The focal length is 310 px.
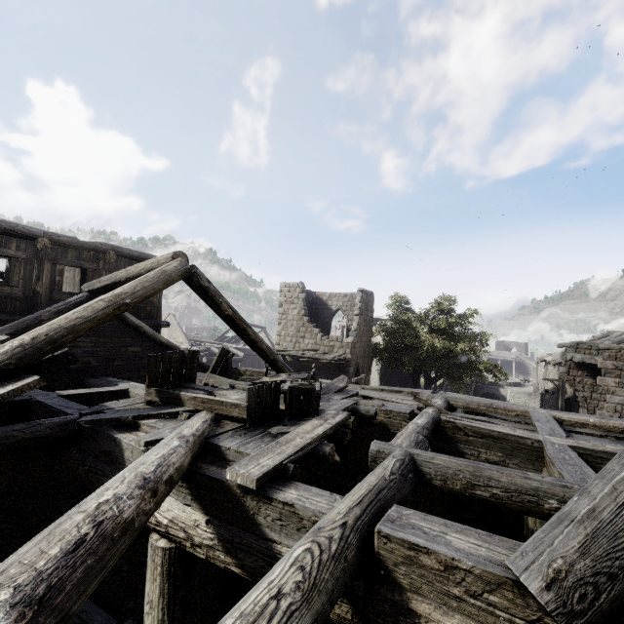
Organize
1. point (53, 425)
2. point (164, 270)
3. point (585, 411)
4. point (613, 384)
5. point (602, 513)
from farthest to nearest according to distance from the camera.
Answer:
point (585, 411) → point (613, 384) → point (164, 270) → point (53, 425) → point (602, 513)

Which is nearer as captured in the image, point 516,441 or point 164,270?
point 516,441

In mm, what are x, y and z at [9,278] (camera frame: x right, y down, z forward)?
(-9483, -1054, 9773)

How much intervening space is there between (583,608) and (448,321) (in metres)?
25.9

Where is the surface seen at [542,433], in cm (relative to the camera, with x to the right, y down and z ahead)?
(405, 213, 548)

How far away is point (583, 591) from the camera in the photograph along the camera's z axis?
1.72 m

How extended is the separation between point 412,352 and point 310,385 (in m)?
24.0

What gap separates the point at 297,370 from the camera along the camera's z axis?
21828 mm

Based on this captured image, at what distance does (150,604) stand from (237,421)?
2.14m

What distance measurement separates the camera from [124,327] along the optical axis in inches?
405

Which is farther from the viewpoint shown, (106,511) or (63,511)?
(63,511)

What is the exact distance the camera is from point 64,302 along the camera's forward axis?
8.87 m

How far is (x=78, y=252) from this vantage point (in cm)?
1144

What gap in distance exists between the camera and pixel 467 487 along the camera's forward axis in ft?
11.9

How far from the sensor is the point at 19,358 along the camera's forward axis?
4.34m

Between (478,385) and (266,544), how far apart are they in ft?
159

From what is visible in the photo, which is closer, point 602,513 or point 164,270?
point 602,513

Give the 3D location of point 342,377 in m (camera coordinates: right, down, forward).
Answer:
(0.77, 1.66, 7.86)

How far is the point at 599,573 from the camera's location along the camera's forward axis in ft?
5.69

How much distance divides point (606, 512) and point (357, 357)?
2136cm

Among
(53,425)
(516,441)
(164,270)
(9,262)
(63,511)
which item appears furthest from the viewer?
(9,262)

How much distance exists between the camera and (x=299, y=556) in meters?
2.05

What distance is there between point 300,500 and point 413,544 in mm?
1042
